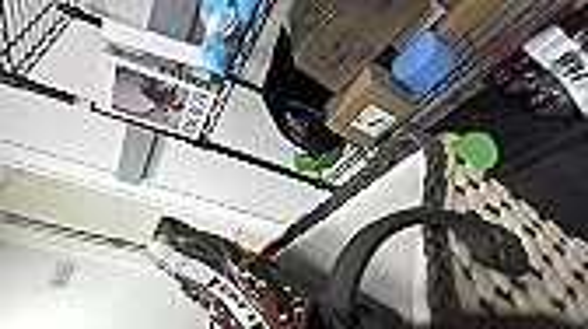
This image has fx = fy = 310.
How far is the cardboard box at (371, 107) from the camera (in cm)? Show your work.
Physical span: about 17.3 cm
Edges: (341, 134), (396, 85)
Apparent span = sqrt((396 - 341)^2 + (134 - 85)^2) = 74 px
Distance = focal length * physical span / apparent span = 310 * 17.3 / 74 = 72.5 cm
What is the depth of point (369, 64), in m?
0.70
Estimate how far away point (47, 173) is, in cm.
165.4
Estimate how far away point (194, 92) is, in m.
0.75
